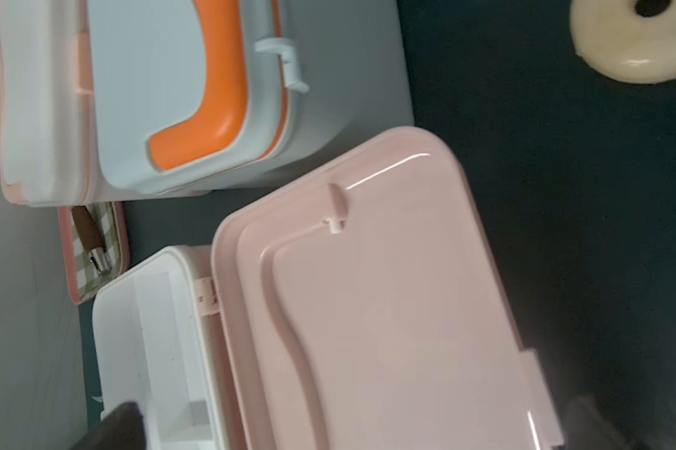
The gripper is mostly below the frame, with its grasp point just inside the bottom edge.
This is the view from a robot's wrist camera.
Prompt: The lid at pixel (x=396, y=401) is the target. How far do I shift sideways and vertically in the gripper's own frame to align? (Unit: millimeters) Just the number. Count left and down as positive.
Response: -24, 92

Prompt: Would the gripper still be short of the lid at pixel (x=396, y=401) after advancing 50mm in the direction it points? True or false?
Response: true

